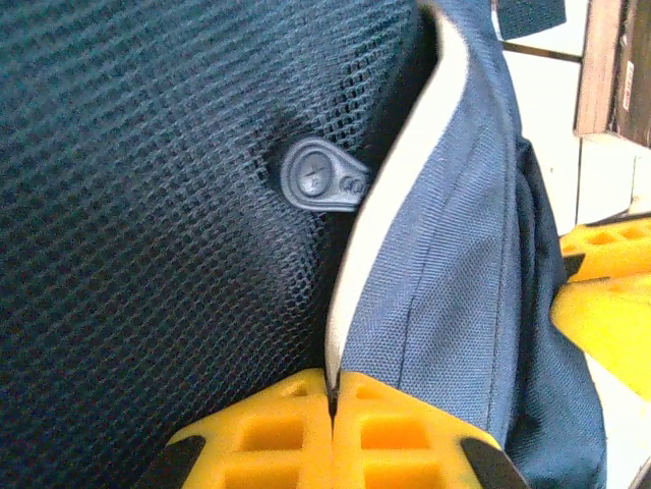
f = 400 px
> Distance from camera: which is greater, point (x=582, y=275) or point (x=237, y=182)?
point (x=582, y=275)
> How far from the camera would you say point (x=379, y=397) is? Give it in centimeters. Roughly is fine. Write numbers in words.
eight centimetres
> the camera and point (x=229, y=106) less than 20 centimetres apart? (Y/N)
Y
> Does point (x=298, y=262) lie beyond 19 centimetres of the camera? (Y/N)
N
> Range to point (x=290, y=417)? Give it in centimeters. Roughly is fine. Write numbers in words.
seven centimetres
> Along the viewing direction, how far away is point (x=271, y=104)? Give it in centimeters. Roughly is fine. Write numbers in words.
seven centimetres
> Quick check: how far is point (x=229, y=106) from point (x=379, y=397)? Give it in centimeters. Roughly is fine. Write numbers in words.
six centimetres
